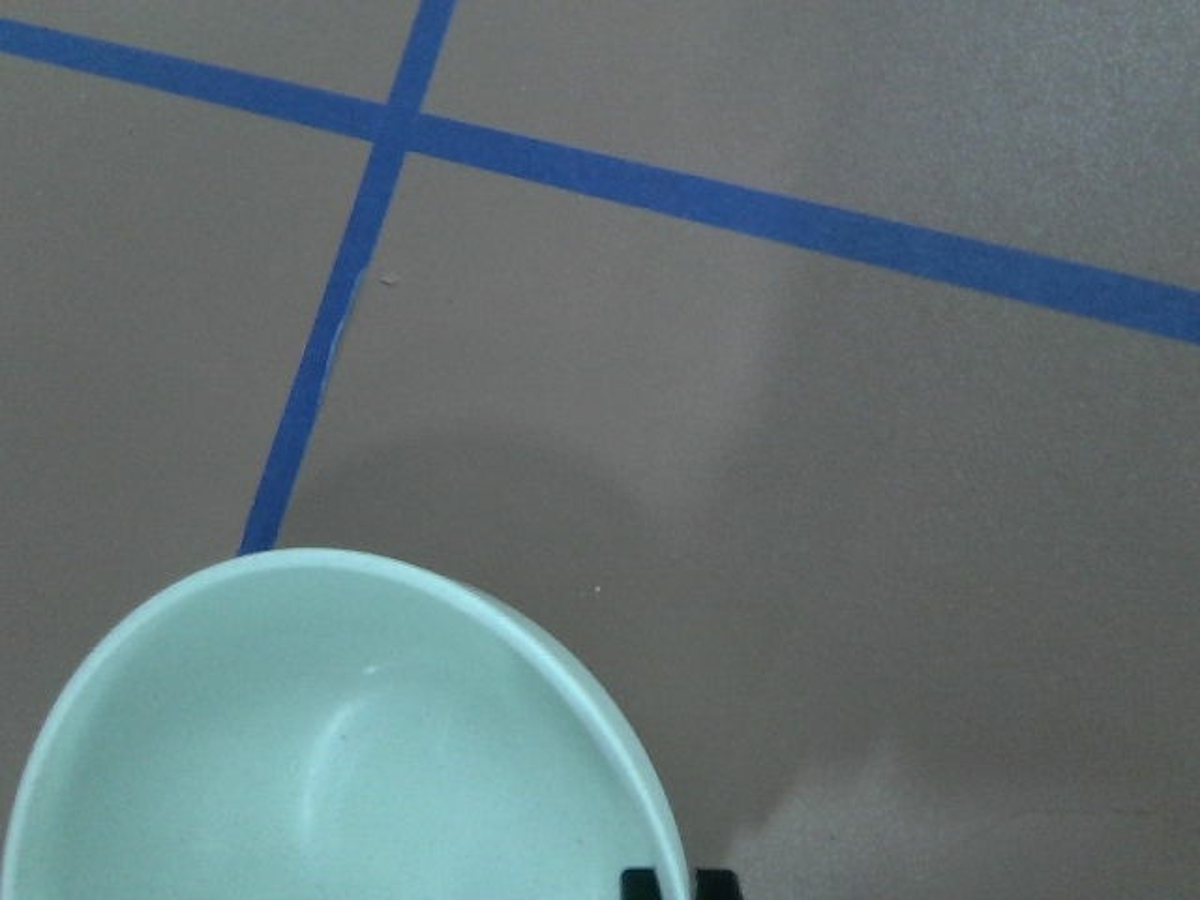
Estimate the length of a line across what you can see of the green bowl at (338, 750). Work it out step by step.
True span ~ 11.9 cm
Edge pixels: (45, 724), (629, 724)
Span in pixels = 629 - 45 = 584 px
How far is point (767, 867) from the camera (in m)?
0.181
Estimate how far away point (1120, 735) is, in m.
0.165
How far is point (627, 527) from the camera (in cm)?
19.5
